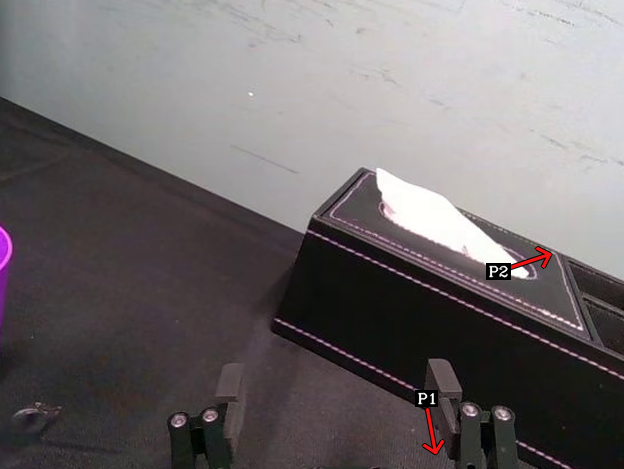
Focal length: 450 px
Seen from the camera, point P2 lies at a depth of 33.7 centimeters.
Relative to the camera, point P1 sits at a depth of 26.8 centimeters.
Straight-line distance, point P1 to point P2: 17.1 centimeters.
